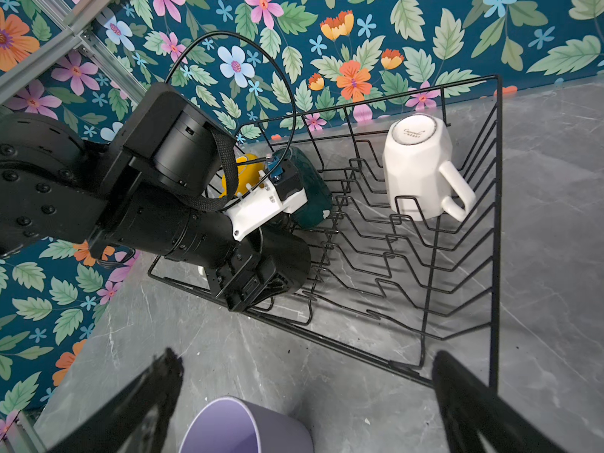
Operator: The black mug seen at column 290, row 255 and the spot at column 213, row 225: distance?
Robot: 9.6 cm
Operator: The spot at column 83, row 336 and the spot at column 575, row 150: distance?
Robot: 103.7 cm
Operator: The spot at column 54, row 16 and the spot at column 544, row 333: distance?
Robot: 103.5 cm
